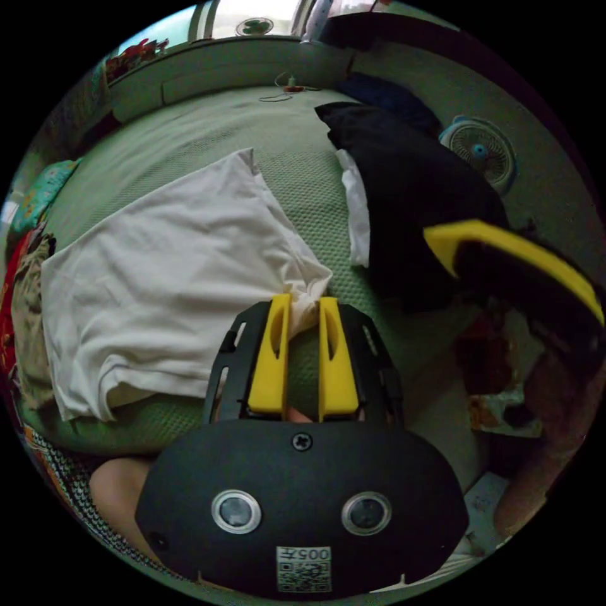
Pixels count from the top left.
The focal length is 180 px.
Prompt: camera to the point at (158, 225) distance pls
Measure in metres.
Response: 0.194

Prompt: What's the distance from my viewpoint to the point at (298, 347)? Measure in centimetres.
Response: 19.0

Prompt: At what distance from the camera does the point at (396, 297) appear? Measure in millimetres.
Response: 211

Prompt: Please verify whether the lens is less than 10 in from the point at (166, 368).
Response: Yes

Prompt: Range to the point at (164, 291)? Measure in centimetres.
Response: 17.5

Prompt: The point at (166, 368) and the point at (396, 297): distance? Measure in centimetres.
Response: 29.7

